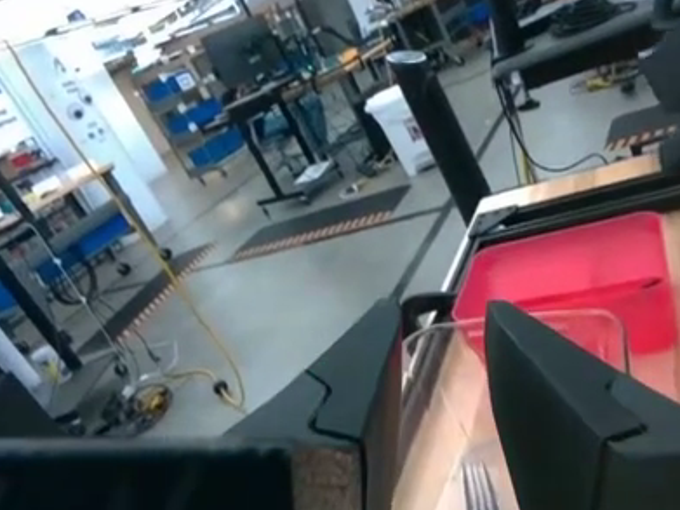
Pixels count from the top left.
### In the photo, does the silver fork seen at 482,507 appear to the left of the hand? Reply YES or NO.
NO

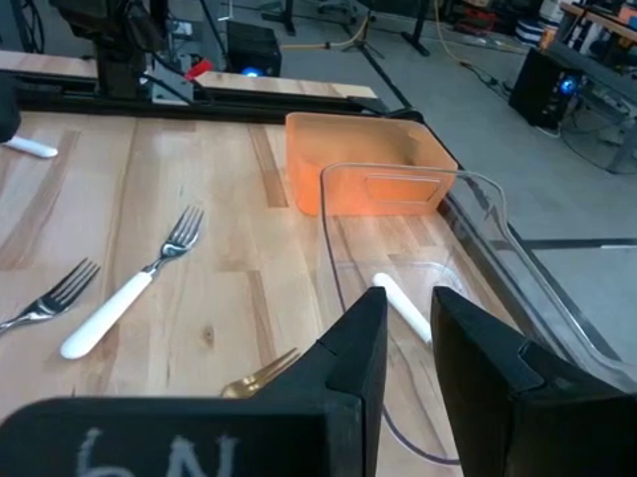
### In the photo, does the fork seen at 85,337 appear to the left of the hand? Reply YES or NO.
YES

